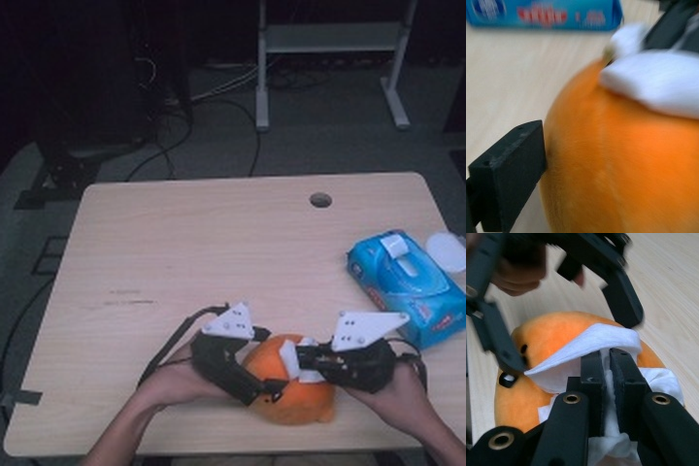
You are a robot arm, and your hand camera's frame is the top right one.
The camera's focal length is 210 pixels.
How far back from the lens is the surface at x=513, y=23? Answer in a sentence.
From the viewpoint of this photo, the surface at x=513, y=23 is 283 millimetres away.
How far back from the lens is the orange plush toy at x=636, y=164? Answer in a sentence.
From the viewpoint of this photo, the orange plush toy at x=636, y=164 is 77 millimetres away.
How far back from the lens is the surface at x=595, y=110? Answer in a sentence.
From the viewpoint of this photo, the surface at x=595, y=110 is 92 millimetres away.
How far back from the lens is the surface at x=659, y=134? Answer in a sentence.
From the viewpoint of this photo, the surface at x=659, y=134 is 81 millimetres away.
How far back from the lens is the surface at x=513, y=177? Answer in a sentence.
From the viewpoint of this photo, the surface at x=513, y=177 is 71 millimetres away.
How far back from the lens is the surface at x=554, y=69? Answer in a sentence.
From the viewpoint of this photo, the surface at x=554, y=69 is 253 millimetres away.
